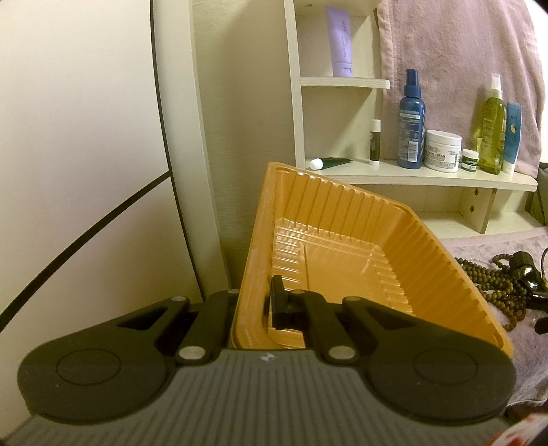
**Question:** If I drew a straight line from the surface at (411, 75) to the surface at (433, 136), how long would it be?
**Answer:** About 4 inches

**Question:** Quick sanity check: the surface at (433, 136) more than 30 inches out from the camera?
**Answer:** No

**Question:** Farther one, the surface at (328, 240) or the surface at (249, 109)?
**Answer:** The surface at (249, 109)

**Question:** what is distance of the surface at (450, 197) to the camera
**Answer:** About 16 inches

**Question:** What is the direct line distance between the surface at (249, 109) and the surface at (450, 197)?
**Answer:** About 17 inches

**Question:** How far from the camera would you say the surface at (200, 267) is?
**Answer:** About 21 inches

